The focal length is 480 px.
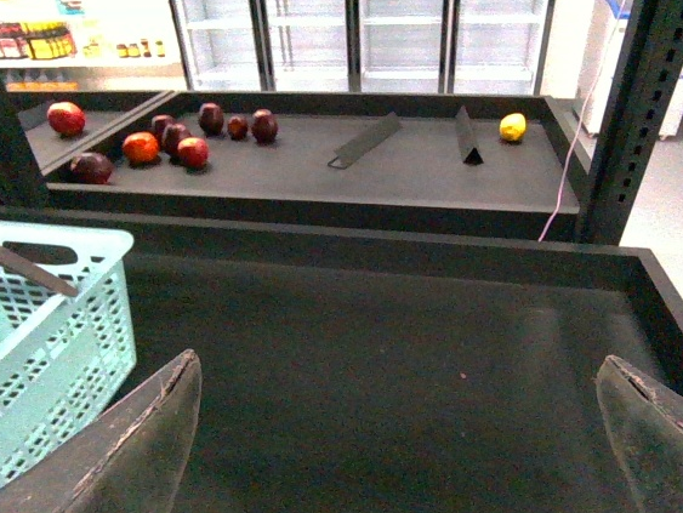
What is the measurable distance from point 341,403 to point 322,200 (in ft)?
1.425

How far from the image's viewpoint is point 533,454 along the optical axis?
20.85 inches

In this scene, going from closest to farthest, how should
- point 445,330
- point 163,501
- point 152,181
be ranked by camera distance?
point 163,501 → point 445,330 → point 152,181

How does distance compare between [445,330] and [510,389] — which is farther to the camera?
[445,330]

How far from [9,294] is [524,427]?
0.616m

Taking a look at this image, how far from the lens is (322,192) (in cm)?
111.3

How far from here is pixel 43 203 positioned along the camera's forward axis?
99.7 cm

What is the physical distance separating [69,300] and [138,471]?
46.1 centimetres

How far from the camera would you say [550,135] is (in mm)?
1339

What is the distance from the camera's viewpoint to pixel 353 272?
2.773ft

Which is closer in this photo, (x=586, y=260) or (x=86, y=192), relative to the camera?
(x=586, y=260)

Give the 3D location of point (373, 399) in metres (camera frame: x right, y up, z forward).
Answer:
(0.040, -0.181, 0.607)

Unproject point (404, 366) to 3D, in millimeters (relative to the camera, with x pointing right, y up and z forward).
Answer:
(86, -150, 651)

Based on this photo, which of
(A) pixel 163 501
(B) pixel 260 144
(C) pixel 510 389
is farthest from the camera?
(B) pixel 260 144

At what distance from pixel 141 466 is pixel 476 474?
51.3 centimetres

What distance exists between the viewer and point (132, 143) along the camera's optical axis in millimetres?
1293

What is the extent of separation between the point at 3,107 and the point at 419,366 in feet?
2.830

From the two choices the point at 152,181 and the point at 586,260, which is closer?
the point at 586,260

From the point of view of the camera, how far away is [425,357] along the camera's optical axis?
0.665m

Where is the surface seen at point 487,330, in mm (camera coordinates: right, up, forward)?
(215, -110, 706)

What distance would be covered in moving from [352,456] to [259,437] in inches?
4.42

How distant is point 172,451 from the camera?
0.085 meters

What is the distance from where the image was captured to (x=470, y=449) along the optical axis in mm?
540
